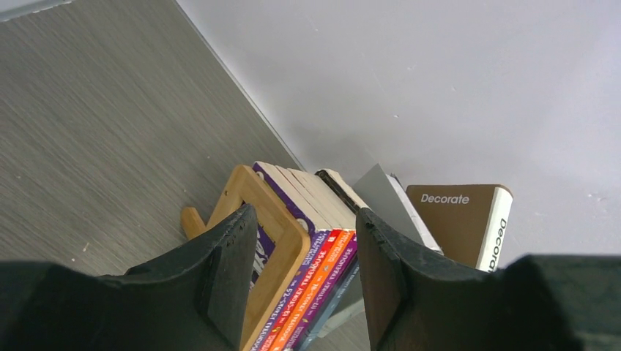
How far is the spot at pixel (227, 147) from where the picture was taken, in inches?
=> Looks like 21.7 inches.
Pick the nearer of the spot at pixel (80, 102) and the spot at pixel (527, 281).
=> The spot at pixel (527, 281) is closer to the camera.
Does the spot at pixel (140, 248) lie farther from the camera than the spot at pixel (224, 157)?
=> no
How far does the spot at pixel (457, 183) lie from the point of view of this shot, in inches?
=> Looks like 23.3 inches.
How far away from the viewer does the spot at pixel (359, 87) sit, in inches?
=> It's about 21.3 inches away.
